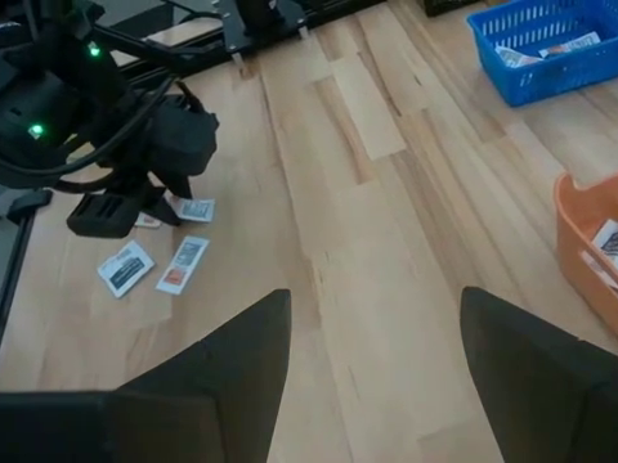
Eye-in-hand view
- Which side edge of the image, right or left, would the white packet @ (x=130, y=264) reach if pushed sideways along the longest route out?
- Right
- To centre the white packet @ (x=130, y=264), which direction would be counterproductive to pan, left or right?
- Right
